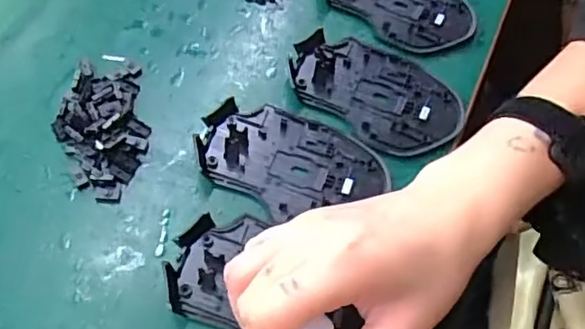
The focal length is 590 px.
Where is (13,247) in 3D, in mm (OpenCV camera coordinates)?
(-153, 45, 319)

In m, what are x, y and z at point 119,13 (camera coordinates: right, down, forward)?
(-0.120, -0.105, 0.406)

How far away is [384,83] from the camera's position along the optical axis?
39.5 cm

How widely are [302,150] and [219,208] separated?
0.064 meters

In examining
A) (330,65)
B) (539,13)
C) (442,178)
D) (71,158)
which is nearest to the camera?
(442,178)

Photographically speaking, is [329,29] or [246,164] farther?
[329,29]

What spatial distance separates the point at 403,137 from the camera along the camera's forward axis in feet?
1.226

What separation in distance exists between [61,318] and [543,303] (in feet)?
0.930

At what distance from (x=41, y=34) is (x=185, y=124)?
0.406 feet

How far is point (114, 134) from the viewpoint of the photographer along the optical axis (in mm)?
349

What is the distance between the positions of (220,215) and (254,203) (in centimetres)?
2.2

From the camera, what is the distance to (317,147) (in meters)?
0.365

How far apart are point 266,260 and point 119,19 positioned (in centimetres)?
22.5

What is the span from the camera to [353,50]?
0.405 meters

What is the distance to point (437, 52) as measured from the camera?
413 millimetres

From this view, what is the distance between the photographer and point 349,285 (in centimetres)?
24.2

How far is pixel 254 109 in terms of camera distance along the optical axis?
1.242ft

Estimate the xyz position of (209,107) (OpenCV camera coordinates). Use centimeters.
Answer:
(-5.3, -3.7, 37.6)

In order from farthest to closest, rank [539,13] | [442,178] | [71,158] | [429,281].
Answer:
[539,13] > [71,158] > [442,178] > [429,281]

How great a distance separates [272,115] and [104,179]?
11.0 cm

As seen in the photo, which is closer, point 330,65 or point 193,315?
point 193,315

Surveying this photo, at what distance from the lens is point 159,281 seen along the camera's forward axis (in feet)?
1.045

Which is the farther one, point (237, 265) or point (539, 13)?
point (539, 13)
